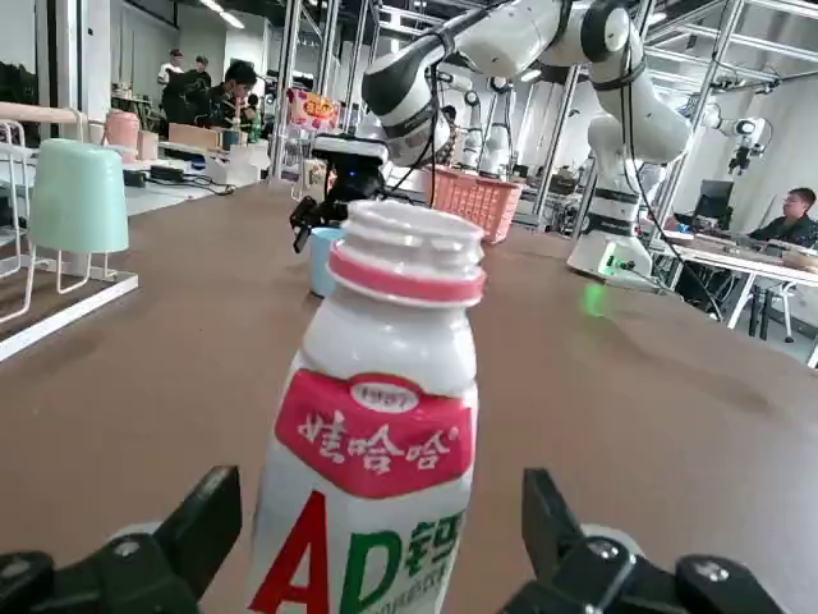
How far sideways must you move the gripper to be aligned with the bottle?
From here, 0.2 cm to the left.

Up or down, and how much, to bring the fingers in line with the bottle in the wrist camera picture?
Looks like 2.8 cm up.

